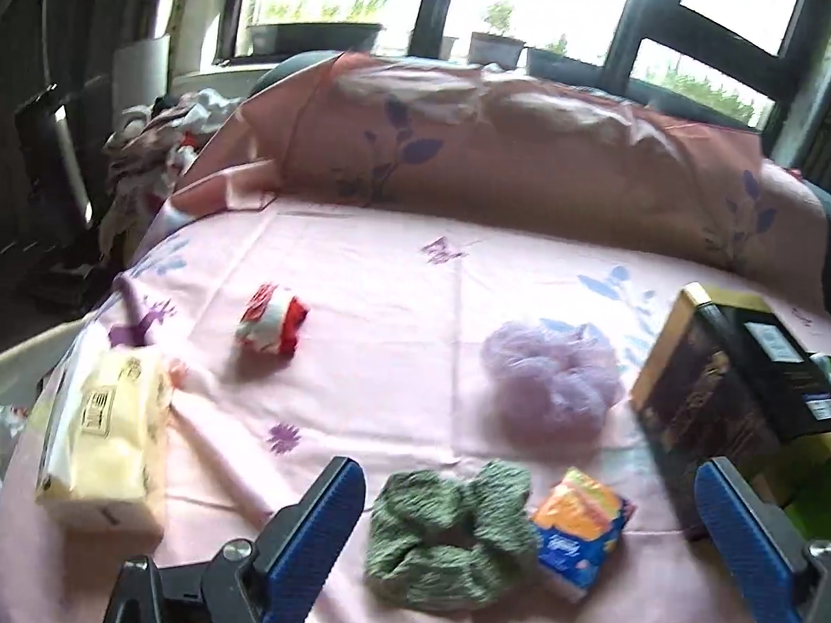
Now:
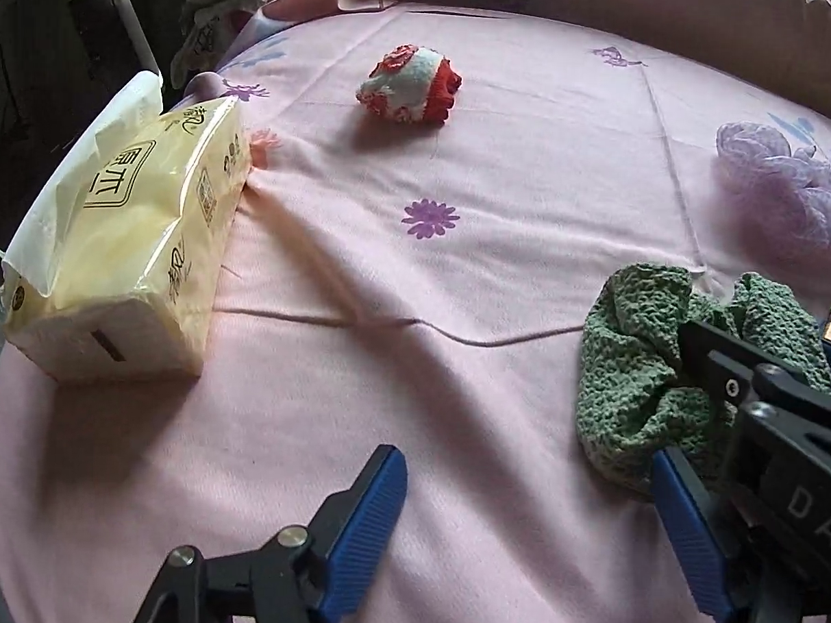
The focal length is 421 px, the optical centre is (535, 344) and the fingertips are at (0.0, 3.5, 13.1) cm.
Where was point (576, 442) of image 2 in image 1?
[366, 577]
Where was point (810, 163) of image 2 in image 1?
[568, 347]
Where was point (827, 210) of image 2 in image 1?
[567, 394]
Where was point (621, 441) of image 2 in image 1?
[382, 576]
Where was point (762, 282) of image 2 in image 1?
[499, 466]
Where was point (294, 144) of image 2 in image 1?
[198, 373]
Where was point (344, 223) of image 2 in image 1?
[233, 442]
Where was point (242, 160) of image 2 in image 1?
[166, 389]
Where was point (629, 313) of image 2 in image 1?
[394, 503]
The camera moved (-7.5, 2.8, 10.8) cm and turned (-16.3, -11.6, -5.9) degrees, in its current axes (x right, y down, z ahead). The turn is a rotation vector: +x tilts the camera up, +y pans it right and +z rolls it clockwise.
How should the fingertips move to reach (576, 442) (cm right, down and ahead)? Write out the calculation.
Same point in image 1: (366, 577)
Lens distortion: too large to triangulate
Depth: about 13.0 cm
Right of the camera = (x - centre x) * depth / focal length = (576 - 535) * 13.0 / 421 = 1.3 cm
Down from the camera = (y - centre y) * depth / focal length = (442 - 344) * 13.0 / 421 = 3.0 cm
From the fingertips = (right, down, depth) - fingertips = (1.3, 3.0, 13.0) - (0.0, 3.5, 13.1) = (1.3, -0.5, -0.1) cm
If I closed now, would that point be between the fingertips? yes
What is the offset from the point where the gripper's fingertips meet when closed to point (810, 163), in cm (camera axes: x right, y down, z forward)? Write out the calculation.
Same point in image 1: (568, 347)
Lens distortion: too large to triangulate
Depth: about 20.5 cm
Right of the camera: about 17.3 cm
Down from the camera: about -11.4 cm
From the fingertips = (right, down, depth) - fingertips = (17.3, -11.4, 20.5) - (0.0, 3.5, 13.1) = (17.3, -14.9, 7.4) cm
If I closed now, would that point be between the fingertips? no
